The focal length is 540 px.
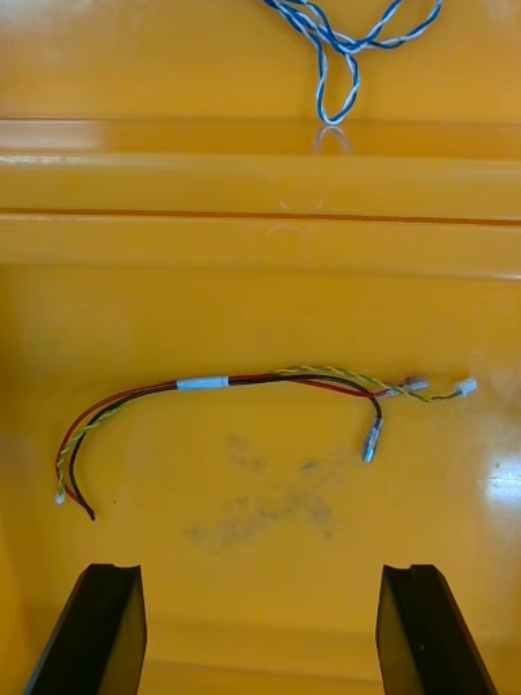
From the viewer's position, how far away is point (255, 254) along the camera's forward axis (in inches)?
5.51

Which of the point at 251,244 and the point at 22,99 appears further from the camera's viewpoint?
the point at 22,99

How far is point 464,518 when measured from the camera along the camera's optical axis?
25.6cm

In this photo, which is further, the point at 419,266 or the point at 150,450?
the point at 150,450

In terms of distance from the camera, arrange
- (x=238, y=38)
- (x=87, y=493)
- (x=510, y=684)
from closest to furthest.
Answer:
(x=238, y=38)
(x=87, y=493)
(x=510, y=684)

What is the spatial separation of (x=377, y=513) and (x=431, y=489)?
0.094 feet

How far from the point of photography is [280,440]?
24.4cm

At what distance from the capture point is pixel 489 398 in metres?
0.226

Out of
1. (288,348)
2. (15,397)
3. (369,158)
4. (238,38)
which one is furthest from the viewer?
(15,397)

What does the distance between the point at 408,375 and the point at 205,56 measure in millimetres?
145

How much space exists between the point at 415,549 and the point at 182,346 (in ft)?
0.506

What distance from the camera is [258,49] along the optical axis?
0.173m

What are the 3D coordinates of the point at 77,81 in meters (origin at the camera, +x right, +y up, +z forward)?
(-0.065, 0.094, 0.183)

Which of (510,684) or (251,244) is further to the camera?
(510,684)

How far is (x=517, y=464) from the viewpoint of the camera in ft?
0.789

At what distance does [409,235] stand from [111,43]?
0.406 ft

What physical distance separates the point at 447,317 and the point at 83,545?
0.714 feet

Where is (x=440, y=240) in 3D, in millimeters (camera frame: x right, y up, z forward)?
(46, 27, 134)

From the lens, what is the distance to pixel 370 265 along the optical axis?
0.139 metres

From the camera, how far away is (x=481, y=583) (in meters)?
0.274

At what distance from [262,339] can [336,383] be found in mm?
37

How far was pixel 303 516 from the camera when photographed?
26.3 cm

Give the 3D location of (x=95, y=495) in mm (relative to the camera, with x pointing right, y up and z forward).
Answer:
(-82, -74, 269)
